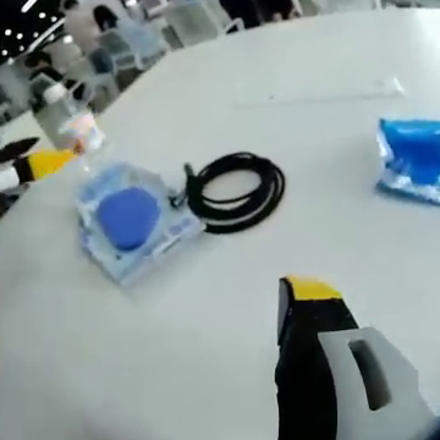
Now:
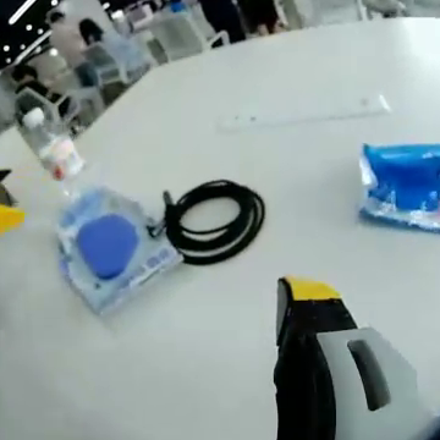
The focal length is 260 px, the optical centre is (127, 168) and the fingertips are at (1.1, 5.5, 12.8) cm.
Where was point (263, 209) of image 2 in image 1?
[283, 180]
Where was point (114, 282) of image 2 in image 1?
[135, 253]
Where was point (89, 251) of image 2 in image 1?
[110, 223]
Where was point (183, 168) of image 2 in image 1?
[202, 143]
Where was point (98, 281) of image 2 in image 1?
[119, 253]
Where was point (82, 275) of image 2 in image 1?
[102, 248]
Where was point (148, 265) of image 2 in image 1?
[171, 233]
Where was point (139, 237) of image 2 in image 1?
[161, 208]
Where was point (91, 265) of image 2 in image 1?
[111, 238]
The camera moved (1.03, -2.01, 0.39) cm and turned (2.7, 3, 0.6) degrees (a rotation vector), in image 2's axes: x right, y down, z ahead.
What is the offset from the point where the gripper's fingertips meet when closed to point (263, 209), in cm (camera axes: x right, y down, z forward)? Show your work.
Same point in image 1: (283, 180)
Lens distortion: too large to triangulate
Depth ≈ 23.9 cm
Right of the camera ≈ 14.0 cm
Down from the camera ≈ 4.2 cm
From the fingertips = (right, down, depth) − fingertips = (14.0, 4.2, 23.9) − (1.1, 5.5, 12.8) = (12.9, -1.3, 11.1) cm
Between the fingers? no
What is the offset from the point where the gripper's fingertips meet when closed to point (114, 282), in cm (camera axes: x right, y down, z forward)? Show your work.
Same point in image 1: (135, 253)
Lens distortion: too large to triangulate
Depth ≈ 25.8 cm
Right of the camera ≈ -1.4 cm
Down from the camera ≈ 12.2 cm
From the fingertips = (right, down, depth) − fingertips = (-1.4, 12.2, 25.8) − (1.1, 5.5, 12.8) = (-2.5, 6.7, 13.0) cm
Between the fingers? no
